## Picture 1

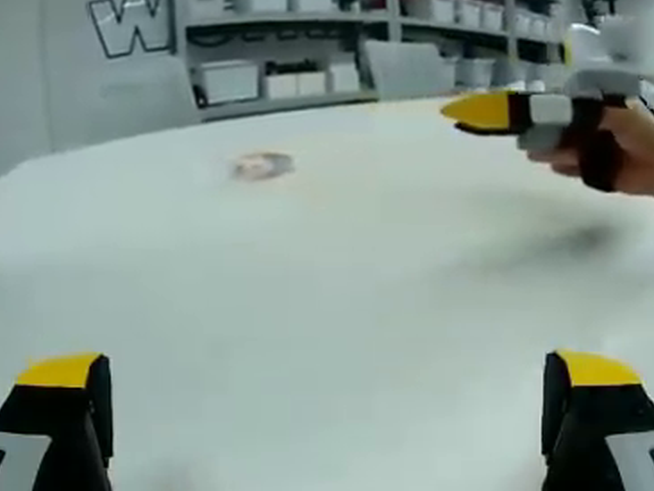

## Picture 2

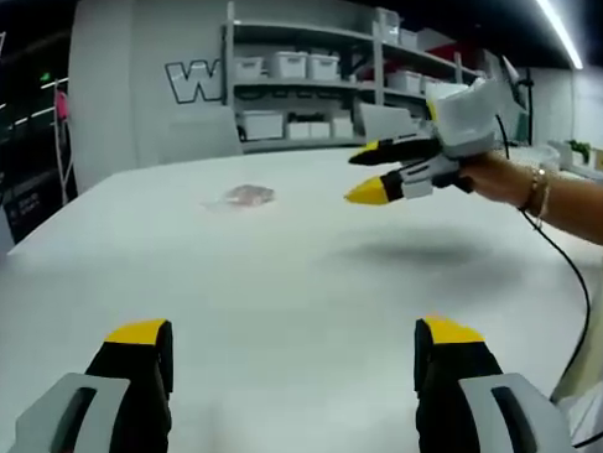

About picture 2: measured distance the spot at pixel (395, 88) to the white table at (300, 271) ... 3767 mm
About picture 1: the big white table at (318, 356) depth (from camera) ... 192 mm
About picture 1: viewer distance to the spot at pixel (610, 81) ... 227 mm
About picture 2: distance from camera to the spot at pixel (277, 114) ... 3008 mm
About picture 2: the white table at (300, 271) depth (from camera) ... 277 mm
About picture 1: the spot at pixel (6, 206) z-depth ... 470 mm
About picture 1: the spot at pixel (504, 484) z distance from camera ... 111 mm
